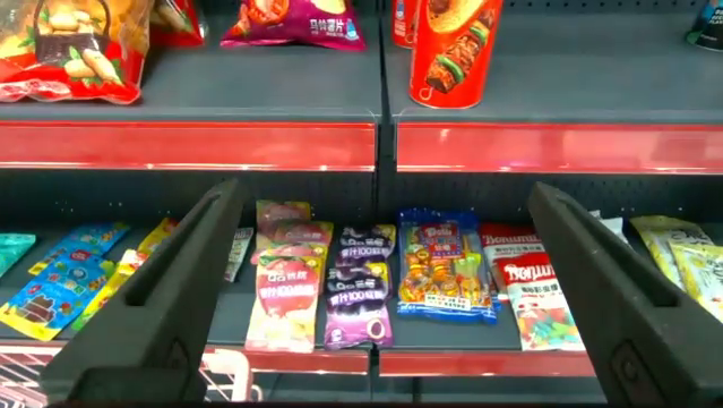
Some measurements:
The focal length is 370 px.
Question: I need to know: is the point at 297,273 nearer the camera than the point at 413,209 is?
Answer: Yes

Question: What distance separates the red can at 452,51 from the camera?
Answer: About 11.1 inches

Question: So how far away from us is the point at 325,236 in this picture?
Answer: About 28.7 inches

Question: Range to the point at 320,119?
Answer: About 11.8 inches

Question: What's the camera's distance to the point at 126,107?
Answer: About 12.7 inches

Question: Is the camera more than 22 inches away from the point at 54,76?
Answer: No

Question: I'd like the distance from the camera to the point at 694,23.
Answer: About 17.0 inches

